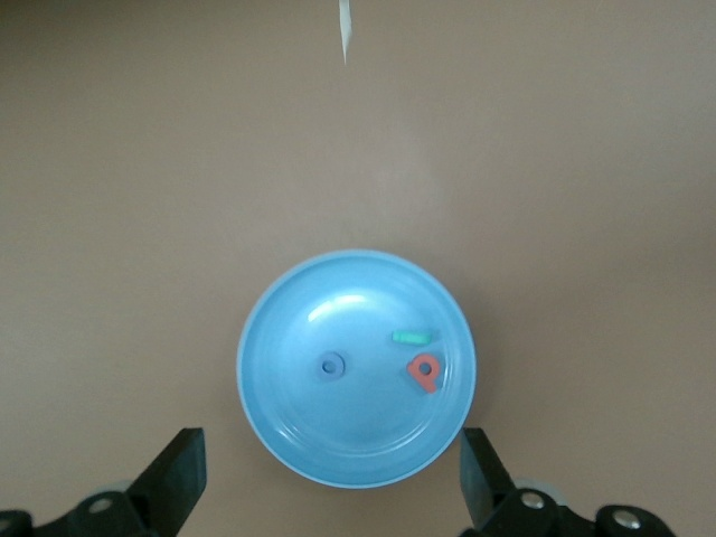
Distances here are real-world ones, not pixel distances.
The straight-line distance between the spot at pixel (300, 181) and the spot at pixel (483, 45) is 20.4 centimetres.
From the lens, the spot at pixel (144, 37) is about 38.4 centimetres away.
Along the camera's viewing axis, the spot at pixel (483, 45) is 38.4 centimetres out.
